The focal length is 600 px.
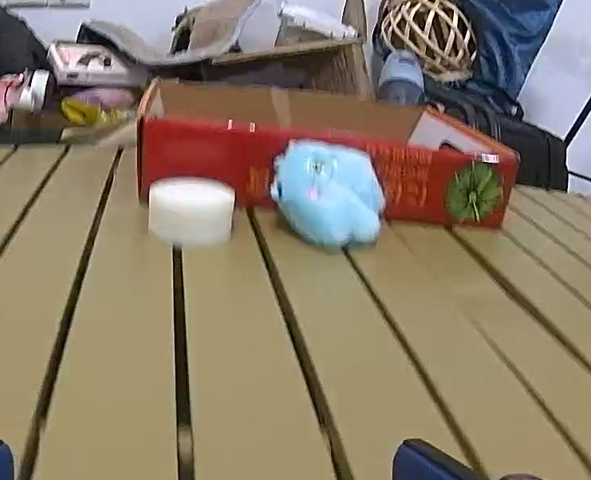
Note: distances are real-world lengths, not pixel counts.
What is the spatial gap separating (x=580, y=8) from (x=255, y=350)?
141.1cm

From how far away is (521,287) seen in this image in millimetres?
424

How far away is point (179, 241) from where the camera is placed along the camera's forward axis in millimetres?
406

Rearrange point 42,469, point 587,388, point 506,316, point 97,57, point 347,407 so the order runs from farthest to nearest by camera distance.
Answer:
1. point 97,57
2. point 506,316
3. point 587,388
4. point 347,407
5. point 42,469

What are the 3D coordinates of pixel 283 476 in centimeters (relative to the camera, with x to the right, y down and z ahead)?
(-0.3, 8.8, 21.2)

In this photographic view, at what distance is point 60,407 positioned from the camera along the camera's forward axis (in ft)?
0.750

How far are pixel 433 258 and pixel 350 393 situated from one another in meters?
0.205

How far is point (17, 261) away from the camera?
13.77 inches

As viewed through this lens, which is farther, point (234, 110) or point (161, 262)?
point (234, 110)

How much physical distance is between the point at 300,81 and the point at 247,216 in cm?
31.8

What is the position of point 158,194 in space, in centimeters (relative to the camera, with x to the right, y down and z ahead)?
(-9.4, -3.2, 40.5)

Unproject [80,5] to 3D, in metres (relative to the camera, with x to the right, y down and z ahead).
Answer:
(-0.417, -0.487, 1.089)

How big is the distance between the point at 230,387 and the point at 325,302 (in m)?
0.106

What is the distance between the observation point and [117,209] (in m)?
0.456

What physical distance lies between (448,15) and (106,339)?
1.025 m

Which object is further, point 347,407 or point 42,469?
point 347,407

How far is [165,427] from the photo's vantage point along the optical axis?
0.750 feet

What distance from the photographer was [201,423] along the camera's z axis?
0.235 m

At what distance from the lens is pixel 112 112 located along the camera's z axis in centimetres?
76.3

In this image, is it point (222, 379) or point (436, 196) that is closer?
point (222, 379)

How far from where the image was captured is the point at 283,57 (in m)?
0.833

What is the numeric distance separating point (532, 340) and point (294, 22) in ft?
2.155

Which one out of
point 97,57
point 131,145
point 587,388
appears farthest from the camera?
point 97,57
